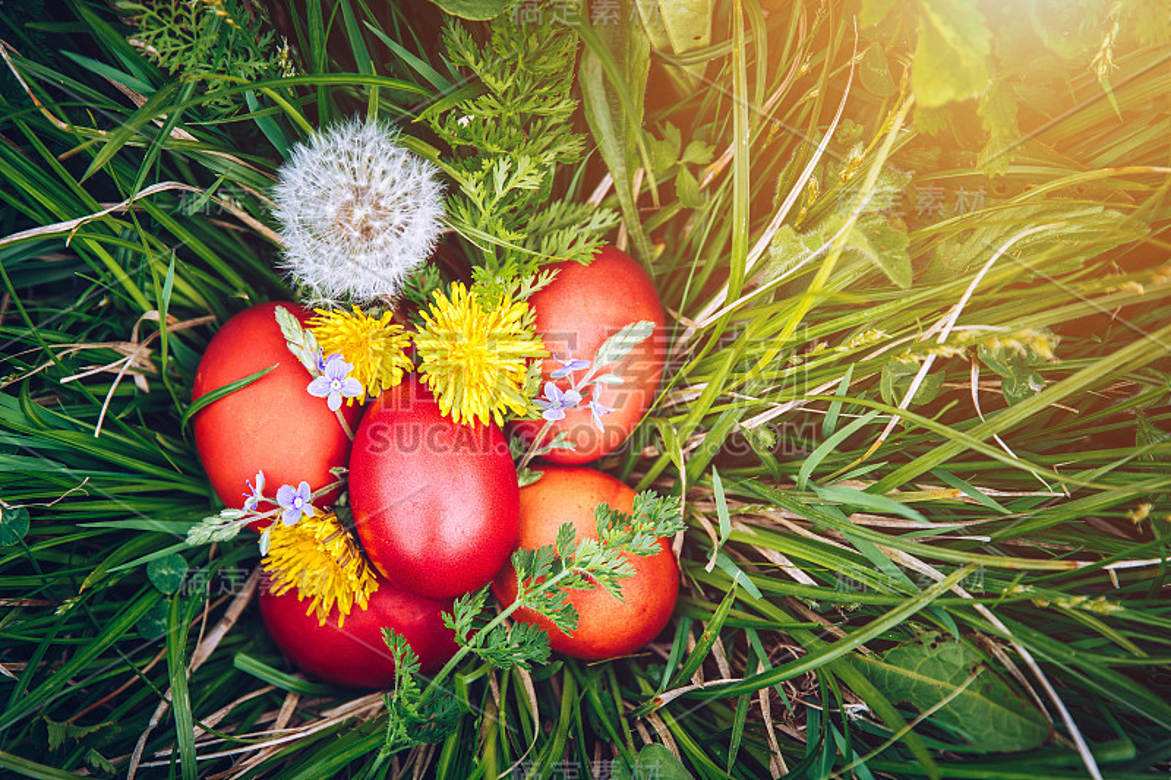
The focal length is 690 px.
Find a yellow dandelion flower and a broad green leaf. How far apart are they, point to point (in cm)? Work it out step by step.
Yellow dandelion flower: at (477, 354), depth ≈ 16.8 cm
Broad green leaf: at (616, 109), depth ≈ 18.0 cm
Offset across the image ≈ 7.3 cm
Depth offset = 18.0 − 16.8 = 1.2 cm
Distance = √(offset across the image² + depth offset²) = √(7.3² + 1.2²) = 7.4 cm
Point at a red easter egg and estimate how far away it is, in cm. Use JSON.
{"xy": [432, 495], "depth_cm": 17.6}
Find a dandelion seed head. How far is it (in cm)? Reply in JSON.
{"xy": [356, 211], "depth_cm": 18.1}
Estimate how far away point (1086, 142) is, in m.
0.192
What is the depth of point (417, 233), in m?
0.181
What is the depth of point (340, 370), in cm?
17.3
